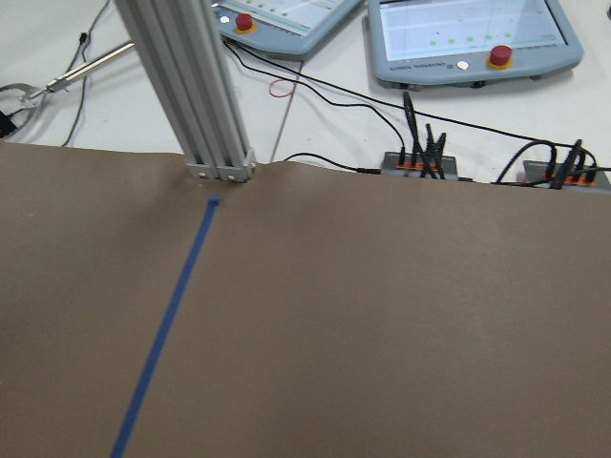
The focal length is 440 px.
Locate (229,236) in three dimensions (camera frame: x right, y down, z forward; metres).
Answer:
(-0.077, 0.009, 0.445)

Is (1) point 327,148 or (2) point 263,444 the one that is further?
(1) point 327,148

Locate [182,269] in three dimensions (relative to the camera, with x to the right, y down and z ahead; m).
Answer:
(-0.120, 0.041, 0.431)

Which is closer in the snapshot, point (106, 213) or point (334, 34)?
point (106, 213)

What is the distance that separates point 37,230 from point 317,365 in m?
0.338

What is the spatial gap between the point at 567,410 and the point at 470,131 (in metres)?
0.404

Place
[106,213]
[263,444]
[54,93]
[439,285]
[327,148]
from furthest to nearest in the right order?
[54,93]
[327,148]
[106,213]
[439,285]
[263,444]

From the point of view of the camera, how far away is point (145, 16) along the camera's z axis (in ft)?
1.145

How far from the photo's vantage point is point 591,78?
0.652 m

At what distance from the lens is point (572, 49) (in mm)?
633

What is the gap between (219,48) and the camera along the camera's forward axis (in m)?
0.381

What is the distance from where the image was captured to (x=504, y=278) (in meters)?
0.392

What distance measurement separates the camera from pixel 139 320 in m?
0.407

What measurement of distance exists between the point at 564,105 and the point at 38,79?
0.861m

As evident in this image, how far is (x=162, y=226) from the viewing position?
0.461 metres

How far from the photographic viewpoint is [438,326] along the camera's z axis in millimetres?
375

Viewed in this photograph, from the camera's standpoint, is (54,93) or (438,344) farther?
(54,93)

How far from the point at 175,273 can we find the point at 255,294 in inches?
3.34

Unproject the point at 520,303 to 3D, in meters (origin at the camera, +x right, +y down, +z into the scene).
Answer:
(0.185, 0.066, 0.378)

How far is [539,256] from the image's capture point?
399 mm

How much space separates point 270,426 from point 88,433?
0.151 m

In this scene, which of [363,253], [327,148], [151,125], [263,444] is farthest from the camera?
[151,125]

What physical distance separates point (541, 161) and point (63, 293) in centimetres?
58.6
